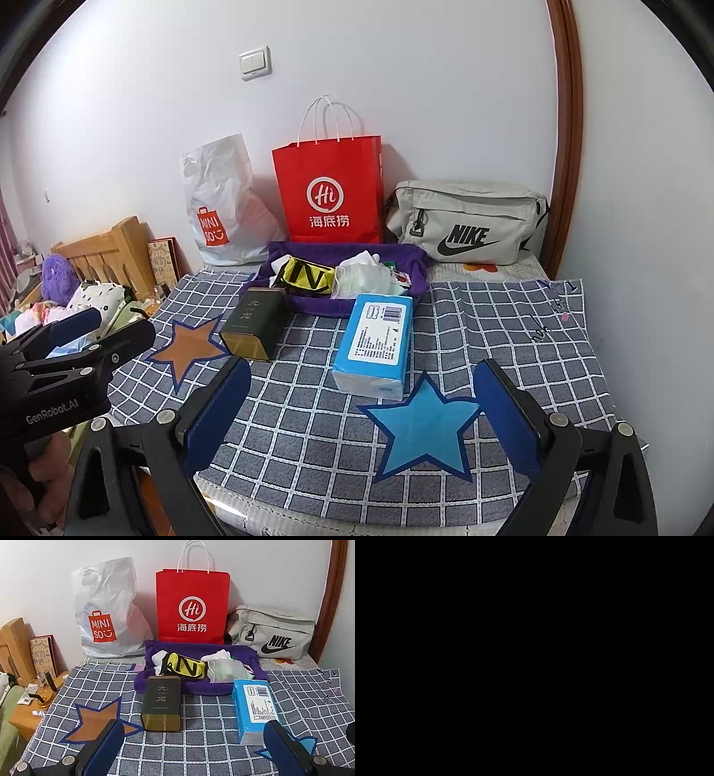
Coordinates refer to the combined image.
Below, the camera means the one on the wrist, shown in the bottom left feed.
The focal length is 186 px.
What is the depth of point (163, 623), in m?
0.596
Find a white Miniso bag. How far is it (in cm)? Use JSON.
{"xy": [106, 612], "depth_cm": 46.6}
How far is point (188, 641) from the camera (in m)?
0.633
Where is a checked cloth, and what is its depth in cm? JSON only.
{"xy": [212, 766], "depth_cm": 31.9}
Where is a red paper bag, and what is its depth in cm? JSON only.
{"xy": [193, 606], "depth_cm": 55.7}
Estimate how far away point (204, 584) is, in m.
0.520
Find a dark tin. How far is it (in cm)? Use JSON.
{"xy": [162, 704], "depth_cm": 36.3}
